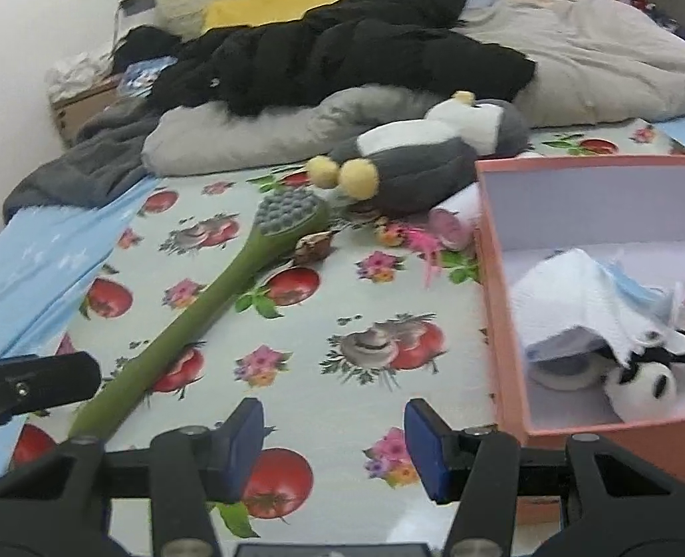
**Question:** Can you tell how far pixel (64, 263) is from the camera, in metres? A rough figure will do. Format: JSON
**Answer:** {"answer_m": 0.72}

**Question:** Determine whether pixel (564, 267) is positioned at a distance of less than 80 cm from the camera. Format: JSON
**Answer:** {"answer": true}

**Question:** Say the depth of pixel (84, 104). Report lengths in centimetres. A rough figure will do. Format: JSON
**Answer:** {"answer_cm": 172}

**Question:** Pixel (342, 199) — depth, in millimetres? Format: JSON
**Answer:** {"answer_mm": 717}

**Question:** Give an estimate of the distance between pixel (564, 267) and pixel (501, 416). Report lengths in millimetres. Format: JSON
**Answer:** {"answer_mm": 129}

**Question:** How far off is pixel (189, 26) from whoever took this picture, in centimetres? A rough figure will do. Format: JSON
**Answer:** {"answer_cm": 186}

